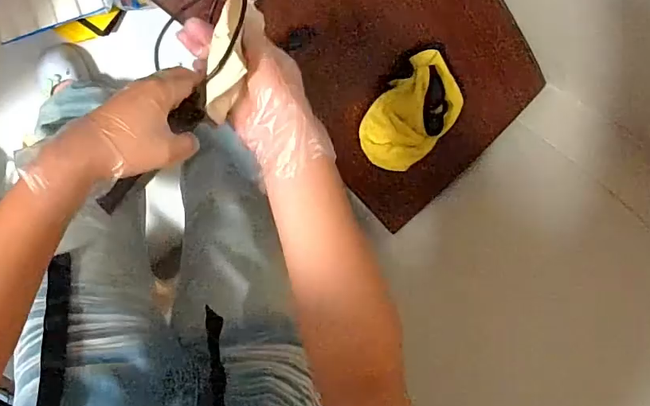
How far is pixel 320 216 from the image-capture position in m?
0.388

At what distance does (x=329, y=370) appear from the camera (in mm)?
371

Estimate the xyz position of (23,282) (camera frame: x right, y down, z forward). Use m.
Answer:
(-0.202, 0.055, 0.282)

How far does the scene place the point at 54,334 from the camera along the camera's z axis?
46.3 cm

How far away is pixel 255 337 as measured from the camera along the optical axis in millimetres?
565

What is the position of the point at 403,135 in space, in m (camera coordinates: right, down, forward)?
(0.113, -0.092, 0.681)

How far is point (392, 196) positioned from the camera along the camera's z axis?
778 millimetres

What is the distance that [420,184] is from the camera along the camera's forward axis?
0.774 meters

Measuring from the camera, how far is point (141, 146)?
0.333 m

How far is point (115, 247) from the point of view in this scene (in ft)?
1.966

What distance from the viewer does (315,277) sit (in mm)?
392

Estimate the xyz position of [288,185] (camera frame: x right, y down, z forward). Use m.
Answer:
(-0.029, -0.014, 0.391)
